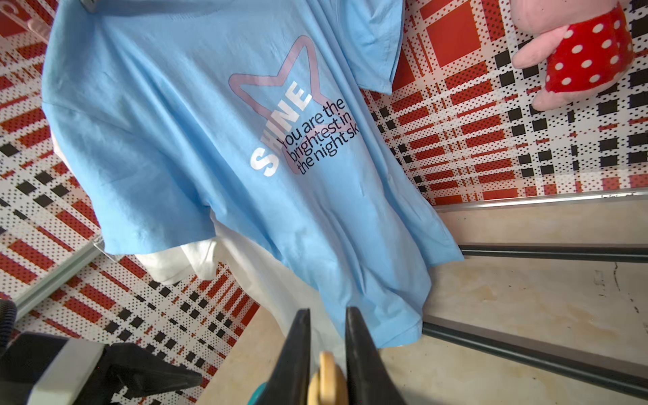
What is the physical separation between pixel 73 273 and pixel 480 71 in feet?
2.918

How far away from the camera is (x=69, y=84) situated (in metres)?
0.210

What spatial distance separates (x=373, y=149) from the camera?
0.378 meters

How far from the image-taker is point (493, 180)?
53.3 centimetres

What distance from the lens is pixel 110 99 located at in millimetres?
227

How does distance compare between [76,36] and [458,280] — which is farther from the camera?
[458,280]

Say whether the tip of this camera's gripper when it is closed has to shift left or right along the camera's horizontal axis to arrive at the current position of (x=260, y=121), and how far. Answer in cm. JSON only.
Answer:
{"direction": "left", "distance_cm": 8.6}

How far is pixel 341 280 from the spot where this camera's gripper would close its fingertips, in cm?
25.1

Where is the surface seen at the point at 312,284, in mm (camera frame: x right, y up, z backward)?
(-26, -151, -430)

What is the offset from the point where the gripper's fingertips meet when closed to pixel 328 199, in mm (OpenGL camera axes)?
(3, 50, -256)

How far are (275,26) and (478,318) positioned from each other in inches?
20.15

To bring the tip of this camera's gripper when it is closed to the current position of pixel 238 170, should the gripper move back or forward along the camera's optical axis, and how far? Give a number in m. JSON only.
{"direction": "forward", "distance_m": 0.190}

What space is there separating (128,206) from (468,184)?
652 millimetres

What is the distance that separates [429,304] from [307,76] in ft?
1.409

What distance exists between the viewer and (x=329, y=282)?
1.163 feet

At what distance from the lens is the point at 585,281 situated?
1.078 feet

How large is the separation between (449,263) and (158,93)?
0.543 m

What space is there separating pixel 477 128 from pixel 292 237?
1.415 ft

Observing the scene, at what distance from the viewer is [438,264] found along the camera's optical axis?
0.470m

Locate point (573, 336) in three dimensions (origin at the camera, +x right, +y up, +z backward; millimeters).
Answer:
(325, -169, -297)

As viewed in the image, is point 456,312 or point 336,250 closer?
point 336,250

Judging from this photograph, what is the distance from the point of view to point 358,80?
390mm

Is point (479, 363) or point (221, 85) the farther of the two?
point (479, 363)

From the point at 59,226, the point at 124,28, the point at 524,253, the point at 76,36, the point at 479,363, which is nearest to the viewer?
the point at 76,36

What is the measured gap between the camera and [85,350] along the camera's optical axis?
0.162 meters

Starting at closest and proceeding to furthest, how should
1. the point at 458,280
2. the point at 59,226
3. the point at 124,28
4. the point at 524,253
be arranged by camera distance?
the point at 124,28 → the point at 524,253 → the point at 458,280 → the point at 59,226

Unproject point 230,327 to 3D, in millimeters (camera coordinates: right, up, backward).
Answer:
(-303, -378, -716)
